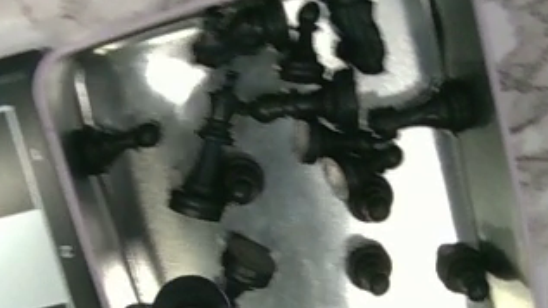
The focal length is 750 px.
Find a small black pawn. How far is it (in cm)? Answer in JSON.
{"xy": [94, 144], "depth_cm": 23.1}
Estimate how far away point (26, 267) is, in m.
0.239
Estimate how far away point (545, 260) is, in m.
0.252
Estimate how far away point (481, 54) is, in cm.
19.7
